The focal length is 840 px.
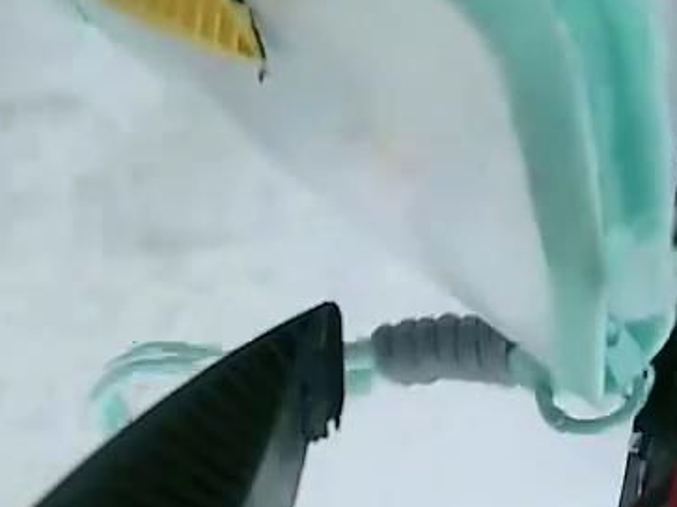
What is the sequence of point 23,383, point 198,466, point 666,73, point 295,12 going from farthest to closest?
point 666,73 → point 23,383 → point 295,12 → point 198,466

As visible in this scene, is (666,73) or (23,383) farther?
(666,73)

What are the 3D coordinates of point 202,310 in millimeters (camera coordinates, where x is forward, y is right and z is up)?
(335, -53, -22)

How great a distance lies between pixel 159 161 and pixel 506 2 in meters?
0.228

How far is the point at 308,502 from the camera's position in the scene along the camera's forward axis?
15.46 inches

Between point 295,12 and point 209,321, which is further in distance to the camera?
point 209,321

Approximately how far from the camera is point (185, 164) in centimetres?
31.4

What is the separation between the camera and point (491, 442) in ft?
1.513

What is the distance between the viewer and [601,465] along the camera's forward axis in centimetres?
53.1

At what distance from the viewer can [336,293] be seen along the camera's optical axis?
0.372m

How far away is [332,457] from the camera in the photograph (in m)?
0.395

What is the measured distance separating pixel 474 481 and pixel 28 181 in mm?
290

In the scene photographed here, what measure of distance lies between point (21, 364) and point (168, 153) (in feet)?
0.288

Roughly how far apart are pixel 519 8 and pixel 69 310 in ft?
0.796

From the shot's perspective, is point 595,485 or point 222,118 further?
point 595,485

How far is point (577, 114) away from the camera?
0.103 metres

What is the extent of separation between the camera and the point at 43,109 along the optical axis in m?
0.280

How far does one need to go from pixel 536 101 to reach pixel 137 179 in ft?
0.730

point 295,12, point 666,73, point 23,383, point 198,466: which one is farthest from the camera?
point 666,73

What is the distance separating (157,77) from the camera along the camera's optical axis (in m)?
0.300

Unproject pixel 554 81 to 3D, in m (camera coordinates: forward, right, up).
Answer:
(0.101, 0.027, 0.021)

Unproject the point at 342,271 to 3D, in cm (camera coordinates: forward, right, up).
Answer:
(37.1, 0.2, -0.8)

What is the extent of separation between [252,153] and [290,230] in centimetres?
3.8
